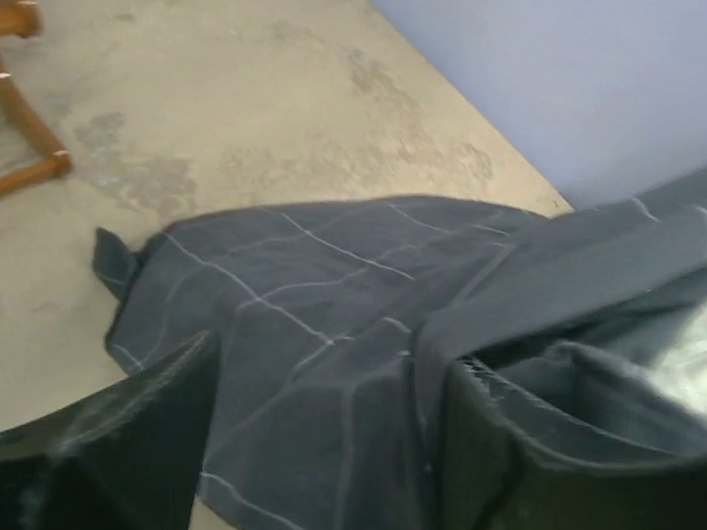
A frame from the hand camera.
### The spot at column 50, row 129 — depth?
50.5cm.

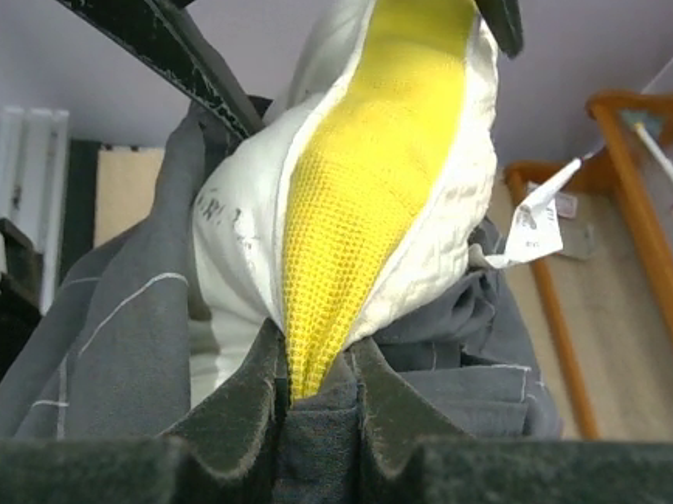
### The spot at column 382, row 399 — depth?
9.3cm.

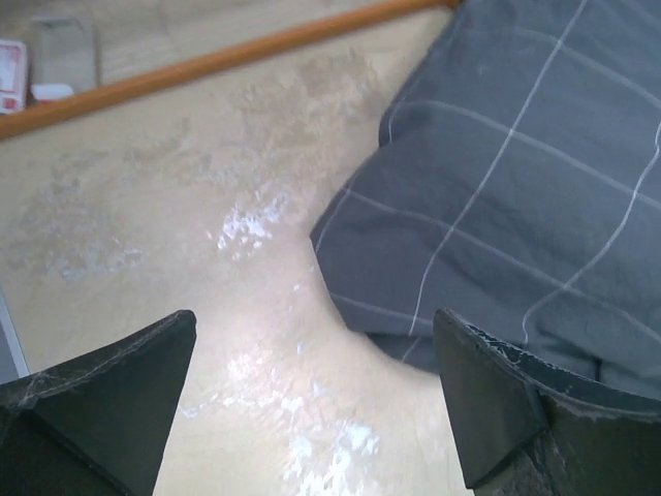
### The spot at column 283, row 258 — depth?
36.6cm.

